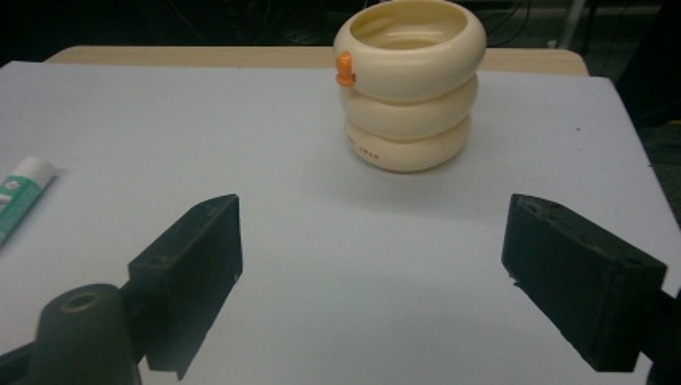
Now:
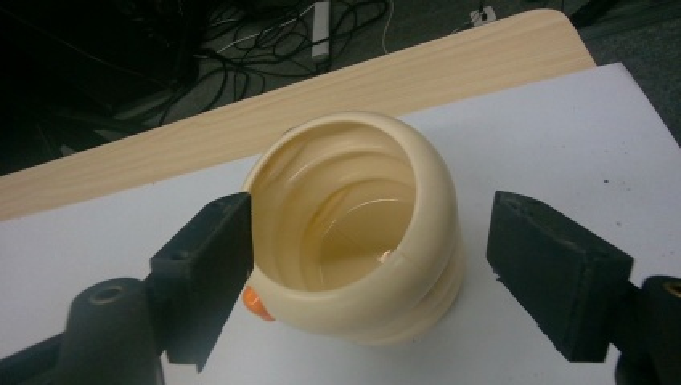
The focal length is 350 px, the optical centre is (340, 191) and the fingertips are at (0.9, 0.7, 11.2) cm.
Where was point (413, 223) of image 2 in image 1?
[462, 36]
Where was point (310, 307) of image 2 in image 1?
[379, 59]
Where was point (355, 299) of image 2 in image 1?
[415, 57]
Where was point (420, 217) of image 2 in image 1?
[467, 34]
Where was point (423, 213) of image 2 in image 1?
[470, 34]
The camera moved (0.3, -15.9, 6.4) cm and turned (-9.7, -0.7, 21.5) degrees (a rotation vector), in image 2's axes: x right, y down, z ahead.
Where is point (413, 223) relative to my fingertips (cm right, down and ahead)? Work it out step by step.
Match in image 1: (462, 36)
Lens distortion: small
Corrected for the turn = (462, 36) rotated by (9.7, 0.7, -21.5) degrees = (396, -81)
Parallax in y = -81 - 223 = -304 px
Pixels from centre = -81 - 191 = -272 px
Depth = (focal length * move down - pixels from centre * move ahead) / parallax = (350 * (-15.9) - (-272) * 6.4) / (-304) = (-5565 - (-1740.8)) / (-304) = -3824.2 / (-304) = 12.6 cm
Right of the camera = (x - centre x) * depth / focal length = (413 - 340) * 12.6 / 350 = 2.6 cm
Down from the camera = (y - centre y) * depth / focal length = (223 - 191) * 12.6 / 350 = 1.2 cm
Offset = (right, down, depth) - fingertips = (2.6, 1.2, 12.6) - (0.9, 0.7, 11.2) = (1.7, 0.5, 1.4) cm
Is that point where the fingertips would close? maybe
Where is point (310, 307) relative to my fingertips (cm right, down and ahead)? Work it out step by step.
Match in image 1: (379, 59)
Lens distortion: small
Corrected for the turn = (379, 59) rotated by (9.7, 0.7, -21.5) degrees = (320, -19)
Parallax in y = -19 - 307 = -326 px
Pixels from centre = -19 - 191 = -210 px
Depth = (focal length * move down - pixels from centre * move ahead) / parallax = (350 * (-15.9) - (-210) * 6.4) / (-326) = (-5565 - (-1344)) / (-326) = -4221 / (-326) = 12.9 cm
Right of the camera = (x - centre x) * depth / focal length = (310 - 340) * 12.9 / 350 = -1.1 cm
Down from the camera = (y - centre y) * depth / focal length = (307 - 191) * 12.9 / 350 = 4.3 cm
Offset = (right, down, depth) - fingertips = (-1.1, 4.3, 12.9) - (0.9, 0.7, 11.2) = (-2.0, 3.6, 1.7) cm
Is that point where the fingertips would close? no
